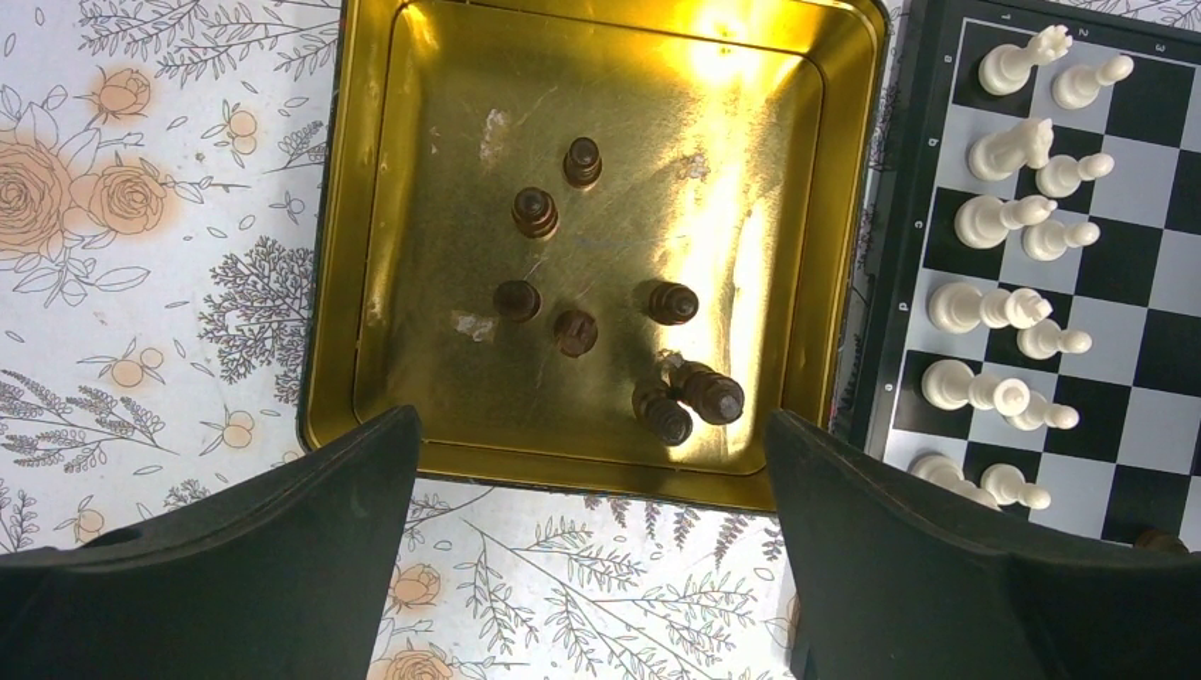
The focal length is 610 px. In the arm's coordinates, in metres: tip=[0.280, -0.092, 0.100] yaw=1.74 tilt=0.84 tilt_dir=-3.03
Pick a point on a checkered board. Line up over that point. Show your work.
Checkered board: at (1115, 466)
Where the gripper would land: (581, 386)
Offset right in the picture: about 0.213 m
Offset up in the picture: about -0.031 m
Picture right, in the arm's axes = (cos(yaw), sin(yaw)) = (cos(1.74), sin(1.74)) = (-0.168, 0.986)
Picture up, in the arm's axes = (-sin(yaw), cos(yaw)) = (-0.986, -0.168)
Move = offset right * picture right + offset up * picture up = 0.213 * (-0.168, 0.986) + (-0.031) * (-0.986, -0.168) = (-0.005, 0.215) m
Target = tip + move = (0.280, -0.092) + (-0.005, 0.215) = (0.275, 0.123) m
Length of the move = sqrt((-0.005)^2 + 0.215^2) = 0.215 m
Lined up before the move (within 0.02 m)? 0.215 >= 0.02, so no
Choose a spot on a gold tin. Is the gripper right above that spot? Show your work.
Gold tin: at (714, 91)
Where the gripper would land: (581, 386)
Offset right in the picture: about 0.051 m
Offset up in the picture: about 0.115 m
Picture right, in the arm's axes = (cos(yaw), sin(yaw)) = (cos(1.74), sin(1.74)) = (-0.168, 0.986)
Picture up, in the arm's axes = (-sin(yaw), cos(yaw)) = (-0.986, -0.168)
Move = offset right * picture right + offset up * picture up = 0.051 * (-0.168, 0.986) + 0.115 * (-0.986, -0.168) = (-0.122, 0.031) m
Target = tip + move = (0.280, -0.092) + (-0.122, 0.031) = (0.158, -0.061) m
Length of the move = sqrt((-0.122)^2 + 0.031^2) = 0.126 m
Lined up (within 0.02 m)? 0.126 >= 0.02, so no
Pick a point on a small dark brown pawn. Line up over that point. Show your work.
Small dark brown pawn: at (536, 213)
Where the gripper would land: (581, 386)
Offset right in the picture: about -0.017 m
Offset up in the picture: about 0.062 m
Picture right, in the arm's axes = (cos(yaw), sin(yaw)) = (cos(1.74), sin(1.74)) = (-0.168, 0.986)
Picture up, in the arm's axes = (-sin(yaw), cos(yaw)) = (-0.986, -0.168)
Move = offset right * picture right + offset up * picture up = -0.017 * (-0.168, 0.986) + 0.062 * (-0.986, -0.168) = (-0.058, -0.027) m
Target = tip + move = (0.280, -0.092) + (-0.058, -0.027) = (0.222, -0.119) m
Length of the move = sqrt((-0.058)^2 + (-0.027)^2) = 0.064 m
Lined up before the move (within 0.02 m)? 0.064 >= 0.02, so no
